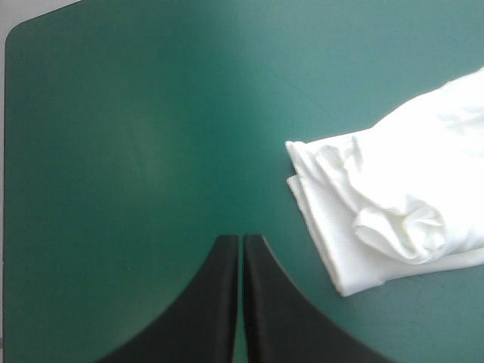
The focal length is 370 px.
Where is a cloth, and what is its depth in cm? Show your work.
Pixel: (389, 194)
Edges: (383, 118), (440, 270)
Apparent span = √((440 − 383)² + (270 − 118)²) = 162 px
True span ≈ 16.6 cm
Depth = focal length × true span / apparent span = 370 × 16.6 / 162 = 37.9 cm
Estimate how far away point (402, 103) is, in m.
0.421
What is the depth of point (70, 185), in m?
0.488
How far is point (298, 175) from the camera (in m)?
0.418
